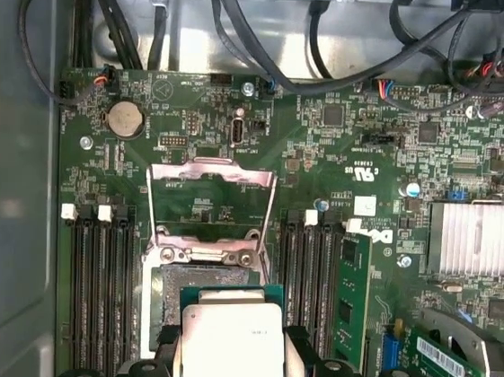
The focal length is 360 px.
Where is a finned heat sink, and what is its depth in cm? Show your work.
Location: (468, 237)
Edge pixels: (466, 274), (467, 204)
Size in pixels = √((467 − 466)² + (274 − 204)²) = 70 px
Actual size ≈ 4.1 cm
Depth = focal length × actual size ÷ size in pixels = 360 × 4.1 ÷ 70 = 21.1 cm
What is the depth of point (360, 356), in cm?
18.4
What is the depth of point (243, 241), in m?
0.206
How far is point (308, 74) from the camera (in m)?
0.222
